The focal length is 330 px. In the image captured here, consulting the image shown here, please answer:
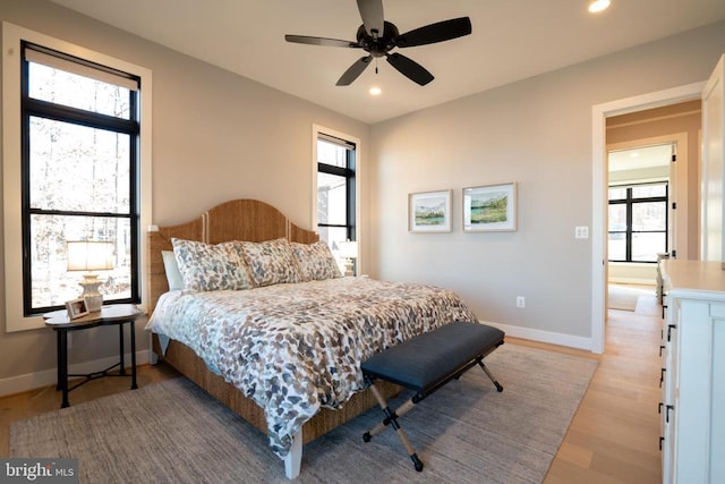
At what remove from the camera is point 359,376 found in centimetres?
177

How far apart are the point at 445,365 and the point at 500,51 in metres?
2.91

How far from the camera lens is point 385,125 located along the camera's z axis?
4.93m

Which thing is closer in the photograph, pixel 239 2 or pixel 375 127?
pixel 239 2

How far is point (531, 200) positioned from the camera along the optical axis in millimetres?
3627

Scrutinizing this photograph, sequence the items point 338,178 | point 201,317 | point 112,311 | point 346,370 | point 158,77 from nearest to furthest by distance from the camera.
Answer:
point 346,370
point 201,317
point 112,311
point 158,77
point 338,178

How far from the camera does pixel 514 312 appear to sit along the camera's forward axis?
375 centimetres

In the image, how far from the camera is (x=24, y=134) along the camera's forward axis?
94.3 inches

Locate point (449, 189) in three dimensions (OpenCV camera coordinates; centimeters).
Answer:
(112, -67, 424)

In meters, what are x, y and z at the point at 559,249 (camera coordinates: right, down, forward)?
(2.06, 0.08, 3.46)

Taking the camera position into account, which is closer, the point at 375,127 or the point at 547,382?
the point at 547,382

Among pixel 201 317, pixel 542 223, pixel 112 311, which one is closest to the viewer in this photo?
pixel 201 317

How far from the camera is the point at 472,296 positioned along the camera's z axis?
4.05 meters

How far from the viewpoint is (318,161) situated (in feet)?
15.0

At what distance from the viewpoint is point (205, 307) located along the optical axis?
2184 millimetres

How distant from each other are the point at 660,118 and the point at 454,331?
429 cm

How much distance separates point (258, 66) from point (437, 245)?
295 cm

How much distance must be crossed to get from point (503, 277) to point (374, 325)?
2.44 m

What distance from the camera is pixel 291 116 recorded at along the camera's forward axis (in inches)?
161

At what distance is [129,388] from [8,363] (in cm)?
81

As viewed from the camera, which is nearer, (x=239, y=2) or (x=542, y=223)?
(x=239, y=2)

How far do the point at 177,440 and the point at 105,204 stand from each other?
209cm

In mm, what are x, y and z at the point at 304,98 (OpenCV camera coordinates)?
(-740, -1824, 4180)
